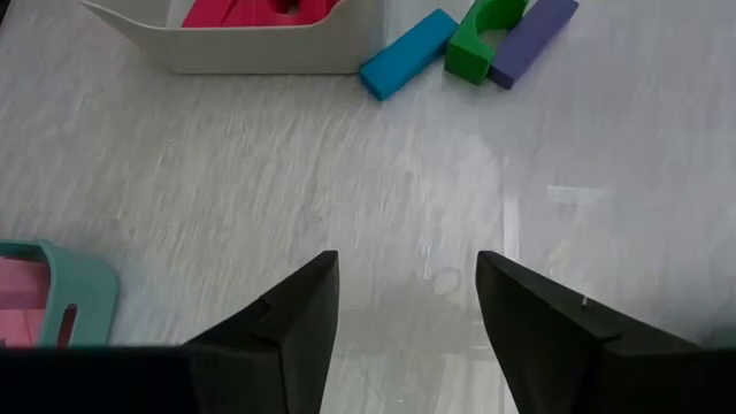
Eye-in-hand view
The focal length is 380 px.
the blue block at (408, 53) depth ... 26.1 cm.
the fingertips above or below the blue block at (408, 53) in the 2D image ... Below.
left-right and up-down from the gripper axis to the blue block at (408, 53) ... 1.7 cm to the right, 6.4 cm up.
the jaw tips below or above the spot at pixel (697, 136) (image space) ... Below.
